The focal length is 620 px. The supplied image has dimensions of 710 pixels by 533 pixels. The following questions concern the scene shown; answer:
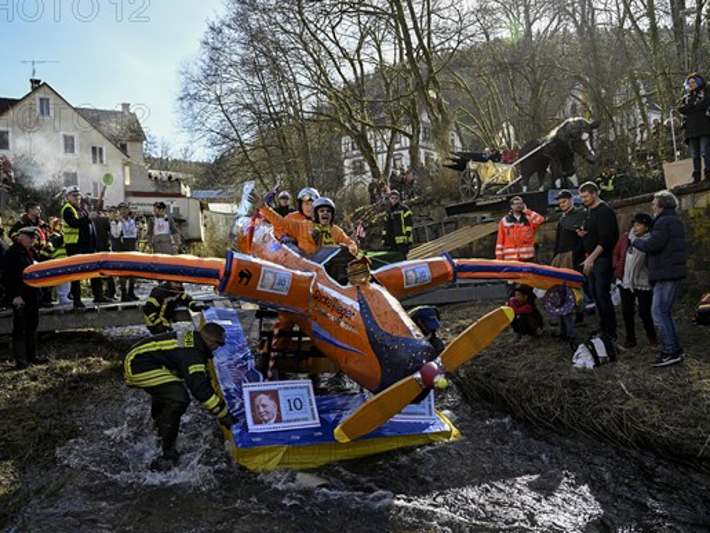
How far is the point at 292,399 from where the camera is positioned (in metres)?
5.58

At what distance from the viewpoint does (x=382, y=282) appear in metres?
6.83

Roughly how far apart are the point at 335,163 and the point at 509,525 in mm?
33485

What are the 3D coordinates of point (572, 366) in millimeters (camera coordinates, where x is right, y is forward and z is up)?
(2446, 6879, -1122)

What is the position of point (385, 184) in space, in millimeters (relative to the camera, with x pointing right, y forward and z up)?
(1168, 23711, 3147)

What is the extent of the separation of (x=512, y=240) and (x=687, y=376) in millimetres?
3582

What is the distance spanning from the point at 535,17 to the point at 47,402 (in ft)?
79.1

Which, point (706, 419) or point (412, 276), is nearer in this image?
point (706, 419)

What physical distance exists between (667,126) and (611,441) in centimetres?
1353

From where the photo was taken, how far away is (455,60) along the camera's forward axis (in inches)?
1054

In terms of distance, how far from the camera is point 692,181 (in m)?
9.32

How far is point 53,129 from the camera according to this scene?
43510 mm

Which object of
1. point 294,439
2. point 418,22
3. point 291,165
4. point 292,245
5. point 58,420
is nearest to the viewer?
point 294,439

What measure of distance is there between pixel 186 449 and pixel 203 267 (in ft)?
6.04

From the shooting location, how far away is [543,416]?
6.13m

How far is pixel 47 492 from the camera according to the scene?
16.0ft

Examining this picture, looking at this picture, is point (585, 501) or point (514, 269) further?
point (514, 269)

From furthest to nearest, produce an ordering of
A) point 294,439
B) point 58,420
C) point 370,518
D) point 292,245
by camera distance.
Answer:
point 292,245
point 58,420
point 294,439
point 370,518

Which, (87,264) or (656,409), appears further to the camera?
(87,264)

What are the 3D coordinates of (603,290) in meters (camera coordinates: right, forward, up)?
(3.01, 7.43, -0.29)

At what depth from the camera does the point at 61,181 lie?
122ft

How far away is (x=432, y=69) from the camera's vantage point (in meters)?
22.6

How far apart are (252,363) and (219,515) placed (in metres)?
2.56
